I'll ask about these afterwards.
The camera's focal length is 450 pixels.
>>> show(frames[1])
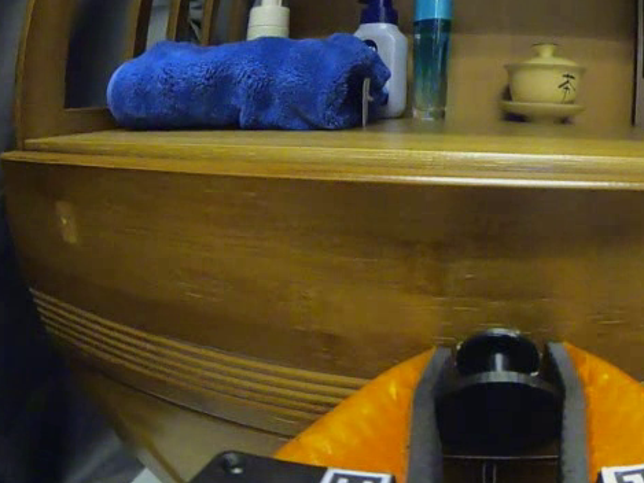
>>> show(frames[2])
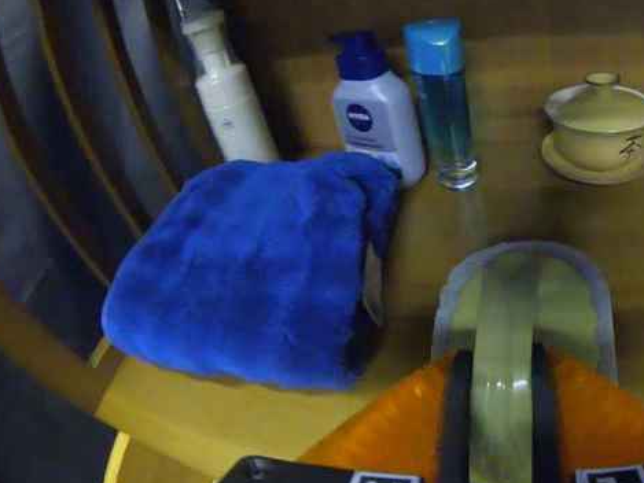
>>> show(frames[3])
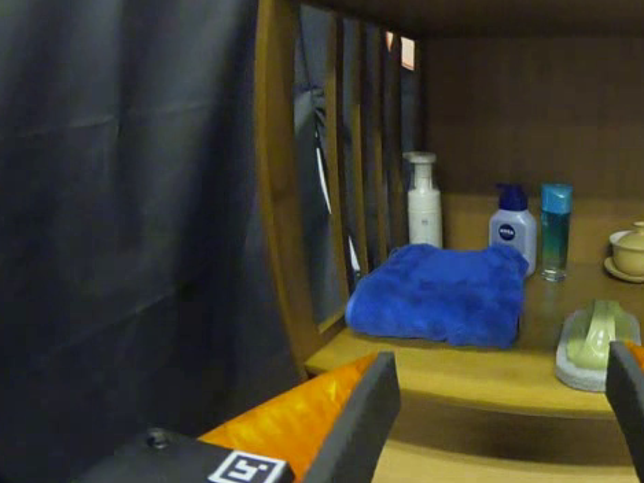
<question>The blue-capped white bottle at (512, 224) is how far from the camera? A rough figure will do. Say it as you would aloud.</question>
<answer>five hundred twenty-five millimetres</answer>
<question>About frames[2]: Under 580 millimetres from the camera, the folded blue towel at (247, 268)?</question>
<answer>yes</answer>
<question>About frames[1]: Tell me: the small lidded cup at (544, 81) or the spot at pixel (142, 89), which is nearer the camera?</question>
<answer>the spot at pixel (142, 89)</answer>
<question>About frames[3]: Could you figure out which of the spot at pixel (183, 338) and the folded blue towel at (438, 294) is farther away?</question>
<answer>the spot at pixel (183, 338)</answer>
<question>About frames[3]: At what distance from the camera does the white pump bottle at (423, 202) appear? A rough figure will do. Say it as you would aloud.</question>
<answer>five hundred sixty-eight millimetres</answer>
